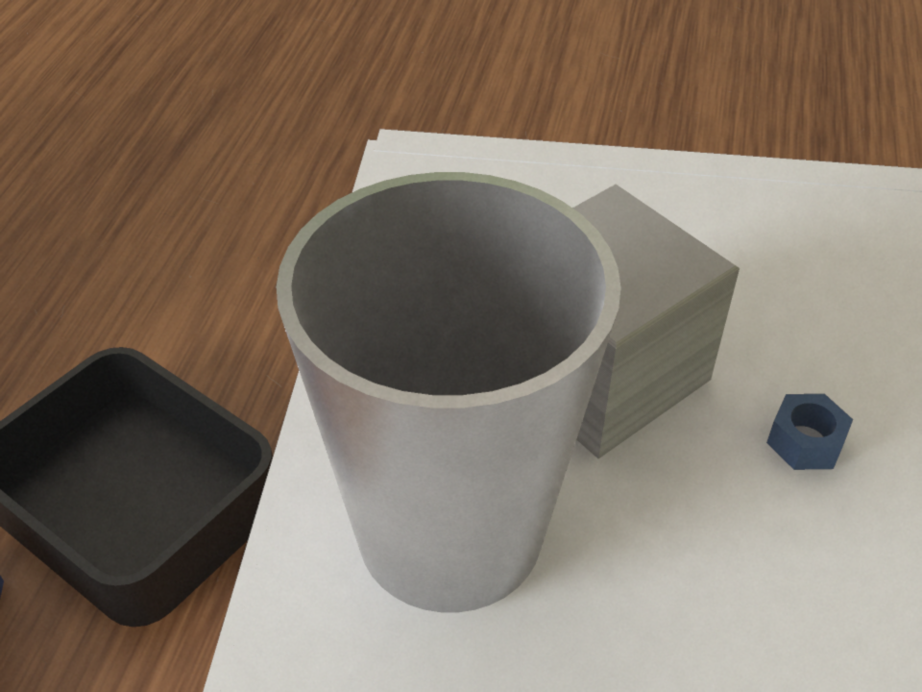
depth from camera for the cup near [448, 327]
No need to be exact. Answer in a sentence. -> In this image, the depth of the cup near [448, 327] is roughly 27 cm.
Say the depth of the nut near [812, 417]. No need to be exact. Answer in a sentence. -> The camera's distance to the nut near [812, 417] comes out to 31 cm.
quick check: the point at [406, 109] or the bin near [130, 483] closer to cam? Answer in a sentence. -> Out of the point at [406, 109] and the bin near [130, 483], closest to the camera is the bin near [130, 483].
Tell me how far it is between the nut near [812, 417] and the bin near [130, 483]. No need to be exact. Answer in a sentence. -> The nut near [812, 417] and the bin near [130, 483] are 59 cm apart.
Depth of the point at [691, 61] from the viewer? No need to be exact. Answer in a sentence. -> The estimated depth of the point at [691, 61] from the camera is 118 cm.
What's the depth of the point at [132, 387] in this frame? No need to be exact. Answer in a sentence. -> The range from the camera to the point at [132, 387] is 83 cm.
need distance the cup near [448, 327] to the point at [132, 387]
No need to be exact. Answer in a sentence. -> The Euclidean distance from the cup near [448, 327] to the point at [132, 387] measures 62 cm.
